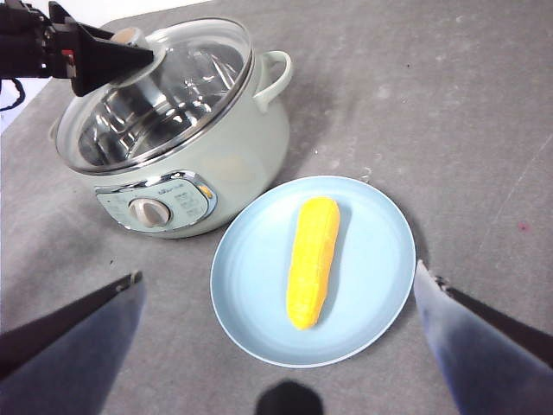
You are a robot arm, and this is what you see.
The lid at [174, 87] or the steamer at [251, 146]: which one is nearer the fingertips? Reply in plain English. It's the steamer.
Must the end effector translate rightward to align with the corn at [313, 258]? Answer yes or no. yes
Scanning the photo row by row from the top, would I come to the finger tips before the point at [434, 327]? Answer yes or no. Yes.
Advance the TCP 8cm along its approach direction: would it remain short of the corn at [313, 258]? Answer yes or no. yes
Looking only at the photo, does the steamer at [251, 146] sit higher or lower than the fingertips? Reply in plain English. The steamer at [251, 146] is higher in the photo.
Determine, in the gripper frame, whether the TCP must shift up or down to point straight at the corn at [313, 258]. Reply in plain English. Shift down.
